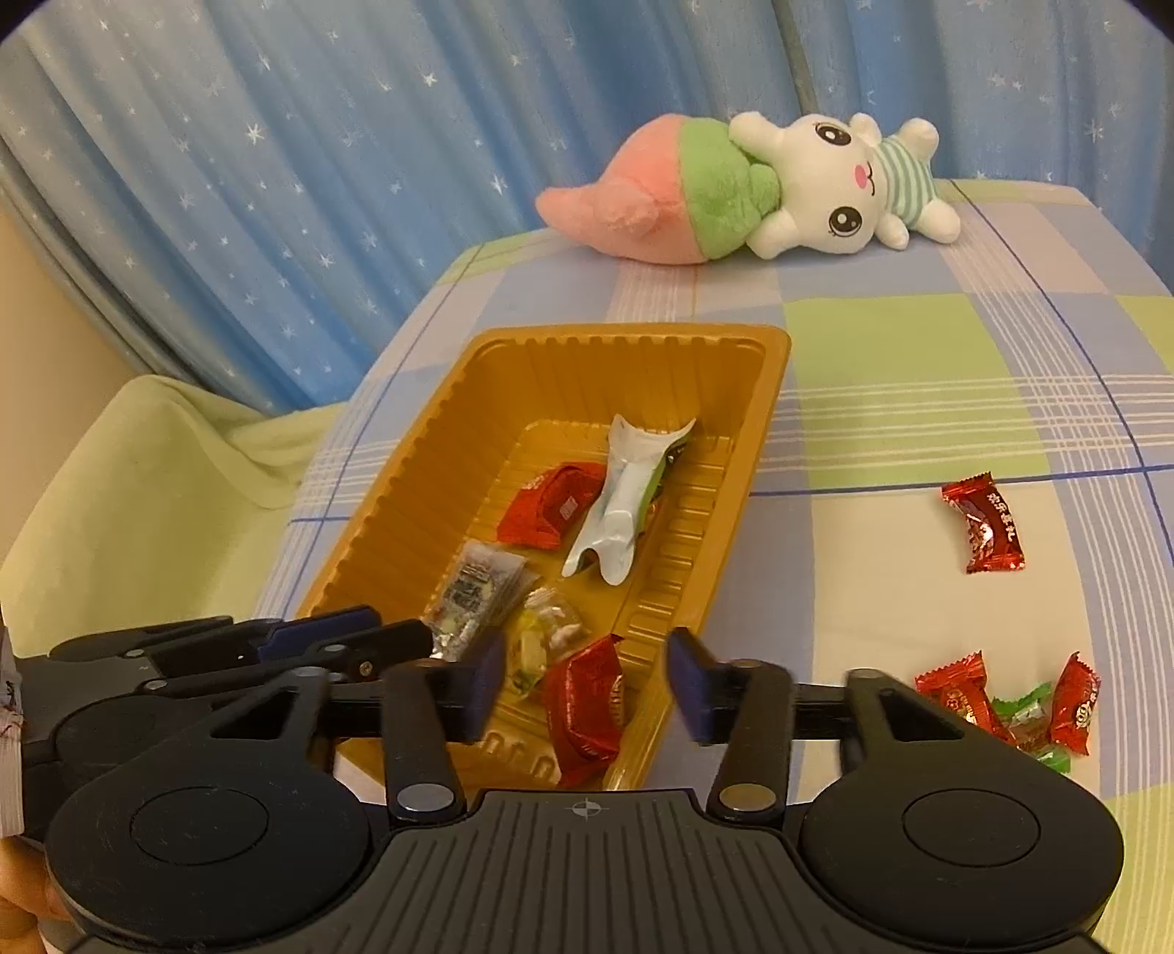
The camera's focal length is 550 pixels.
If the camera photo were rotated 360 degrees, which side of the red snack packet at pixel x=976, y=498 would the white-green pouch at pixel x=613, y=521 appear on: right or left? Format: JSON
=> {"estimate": "left"}
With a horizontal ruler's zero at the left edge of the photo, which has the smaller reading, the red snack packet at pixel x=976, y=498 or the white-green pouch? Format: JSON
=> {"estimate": "the white-green pouch"}
